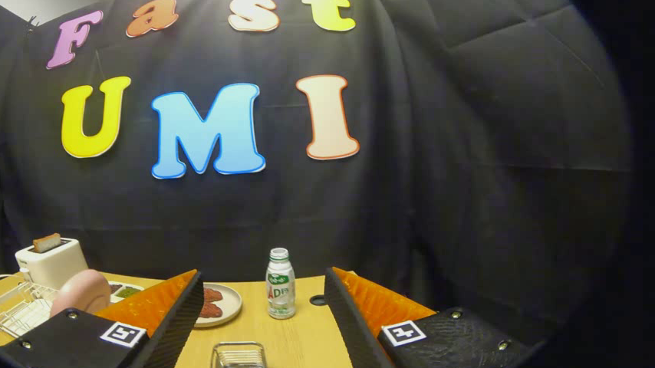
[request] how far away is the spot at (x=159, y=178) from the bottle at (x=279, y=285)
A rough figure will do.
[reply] 50 cm
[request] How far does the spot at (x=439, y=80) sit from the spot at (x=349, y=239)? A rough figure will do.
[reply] 64 cm
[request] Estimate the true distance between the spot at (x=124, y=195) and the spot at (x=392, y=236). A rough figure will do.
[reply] 87 cm
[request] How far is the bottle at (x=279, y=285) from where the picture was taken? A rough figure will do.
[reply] 46 cm
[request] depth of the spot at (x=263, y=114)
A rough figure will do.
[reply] 69 cm
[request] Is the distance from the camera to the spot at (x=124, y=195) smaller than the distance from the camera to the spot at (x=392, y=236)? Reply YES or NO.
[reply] YES
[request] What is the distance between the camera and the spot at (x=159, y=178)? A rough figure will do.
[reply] 62 cm
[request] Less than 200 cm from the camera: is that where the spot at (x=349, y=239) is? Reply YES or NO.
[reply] YES
